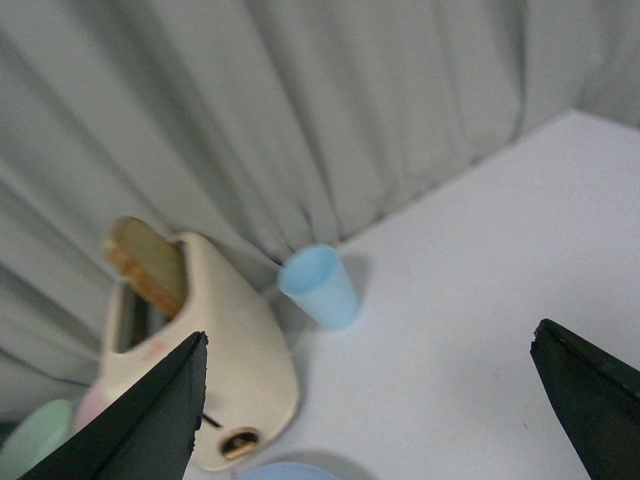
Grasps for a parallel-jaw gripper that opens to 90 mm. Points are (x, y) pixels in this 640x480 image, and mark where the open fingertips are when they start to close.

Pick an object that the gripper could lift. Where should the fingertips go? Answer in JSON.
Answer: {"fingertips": [[287, 306], [350, 263]]}

